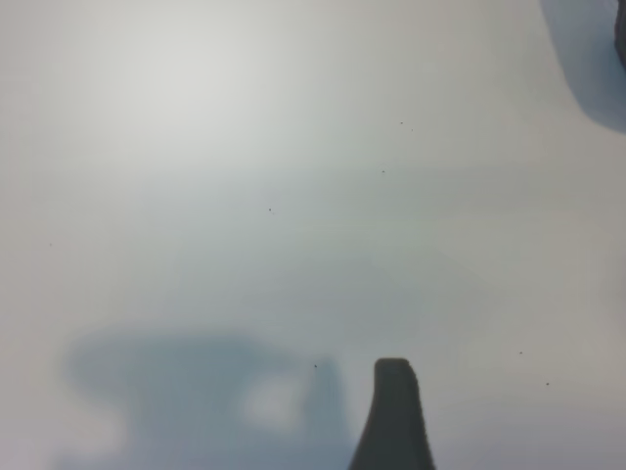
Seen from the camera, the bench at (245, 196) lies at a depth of 32.8 cm.
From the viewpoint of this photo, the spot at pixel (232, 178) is 33.2 cm away.
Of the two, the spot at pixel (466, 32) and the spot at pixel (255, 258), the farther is the spot at pixel (466, 32).
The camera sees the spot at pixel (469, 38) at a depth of 37.4 cm.
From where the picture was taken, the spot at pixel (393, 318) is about 30.3 cm away.
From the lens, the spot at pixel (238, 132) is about 34.3 cm away.
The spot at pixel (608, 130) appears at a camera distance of 35.2 cm.
